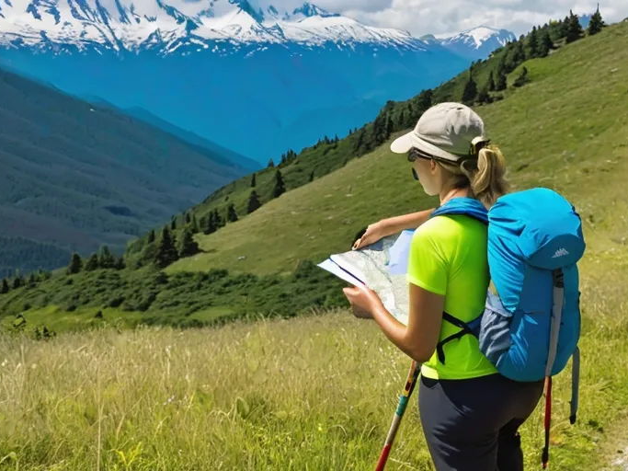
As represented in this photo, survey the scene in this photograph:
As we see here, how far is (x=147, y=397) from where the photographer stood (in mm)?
3654

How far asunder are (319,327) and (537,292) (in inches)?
238

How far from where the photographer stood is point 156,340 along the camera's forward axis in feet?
18.9

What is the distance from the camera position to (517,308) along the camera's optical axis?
92.5 inches

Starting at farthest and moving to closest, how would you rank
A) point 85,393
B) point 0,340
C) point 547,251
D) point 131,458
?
point 0,340 → point 85,393 → point 131,458 → point 547,251

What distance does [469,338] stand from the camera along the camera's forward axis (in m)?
2.51

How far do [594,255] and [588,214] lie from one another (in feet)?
17.7

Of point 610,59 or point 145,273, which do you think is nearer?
point 610,59

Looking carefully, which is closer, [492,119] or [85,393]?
[85,393]

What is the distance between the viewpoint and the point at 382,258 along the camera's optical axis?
2859 millimetres

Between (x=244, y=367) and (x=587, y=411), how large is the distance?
8.94 feet

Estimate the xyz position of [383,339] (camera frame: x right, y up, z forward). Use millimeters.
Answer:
(725, -1090, 6447)

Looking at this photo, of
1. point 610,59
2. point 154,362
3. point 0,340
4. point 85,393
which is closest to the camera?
point 85,393

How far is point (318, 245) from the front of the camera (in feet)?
160

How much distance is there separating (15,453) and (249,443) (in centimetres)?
119

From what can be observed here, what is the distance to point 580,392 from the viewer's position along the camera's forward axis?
523cm

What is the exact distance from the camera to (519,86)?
6291 cm

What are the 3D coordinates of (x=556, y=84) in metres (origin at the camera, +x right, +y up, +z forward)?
(21.60, 13.50, 56.05)

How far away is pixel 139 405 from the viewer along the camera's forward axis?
3.55 meters

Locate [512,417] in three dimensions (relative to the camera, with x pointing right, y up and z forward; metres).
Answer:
(0.82, -0.76, 2.60)

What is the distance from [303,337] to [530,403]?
13.3 ft

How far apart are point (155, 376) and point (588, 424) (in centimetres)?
326

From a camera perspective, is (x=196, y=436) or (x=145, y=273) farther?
(x=145, y=273)
